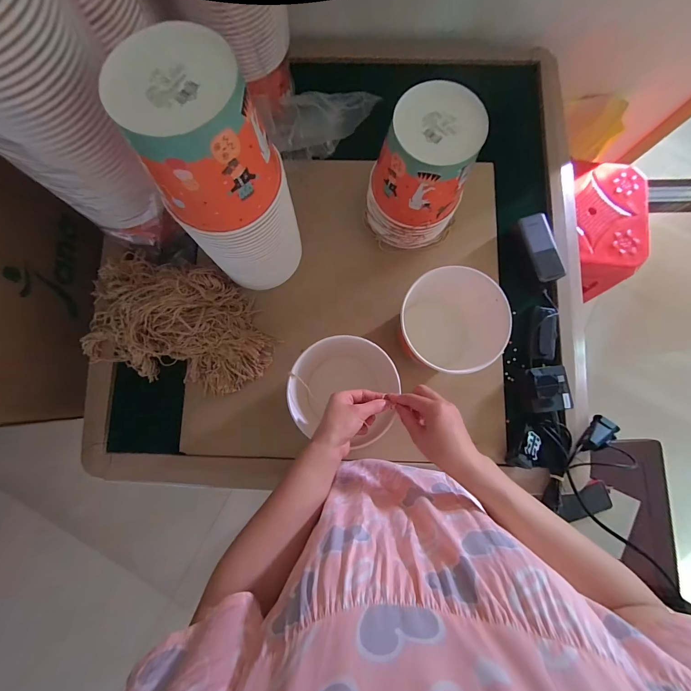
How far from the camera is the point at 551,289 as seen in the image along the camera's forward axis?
63.9 cm

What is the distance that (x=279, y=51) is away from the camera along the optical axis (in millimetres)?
535

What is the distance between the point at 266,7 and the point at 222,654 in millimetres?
784

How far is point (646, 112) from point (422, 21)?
81.8 centimetres

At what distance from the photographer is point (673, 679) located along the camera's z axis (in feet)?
0.679

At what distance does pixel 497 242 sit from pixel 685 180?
5.581 feet

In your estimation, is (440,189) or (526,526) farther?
(440,189)

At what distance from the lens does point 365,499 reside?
15.08 inches

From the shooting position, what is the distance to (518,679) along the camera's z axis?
19.5 cm

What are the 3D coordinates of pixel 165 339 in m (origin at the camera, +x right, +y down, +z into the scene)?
(-0.314, -0.011, 0.546)

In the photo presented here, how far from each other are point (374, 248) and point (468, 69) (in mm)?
431

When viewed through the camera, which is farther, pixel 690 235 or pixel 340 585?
pixel 690 235

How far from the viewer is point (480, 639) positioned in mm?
217

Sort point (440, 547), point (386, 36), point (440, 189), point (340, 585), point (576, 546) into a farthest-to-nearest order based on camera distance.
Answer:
1. point (386, 36)
2. point (440, 189)
3. point (576, 546)
4. point (440, 547)
5. point (340, 585)

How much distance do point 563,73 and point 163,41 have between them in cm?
130.2

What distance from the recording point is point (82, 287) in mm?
734

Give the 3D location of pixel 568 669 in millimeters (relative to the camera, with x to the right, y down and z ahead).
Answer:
(135, 197, 199)

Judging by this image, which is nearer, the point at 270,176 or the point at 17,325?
the point at 270,176

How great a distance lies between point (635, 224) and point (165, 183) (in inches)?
41.58

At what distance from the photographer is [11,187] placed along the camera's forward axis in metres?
0.540

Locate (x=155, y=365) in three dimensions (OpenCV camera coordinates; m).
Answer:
(-0.355, 0.036, 0.586)

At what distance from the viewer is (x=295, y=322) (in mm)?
617

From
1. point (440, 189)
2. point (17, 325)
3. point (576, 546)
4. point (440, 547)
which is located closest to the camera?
point (440, 547)
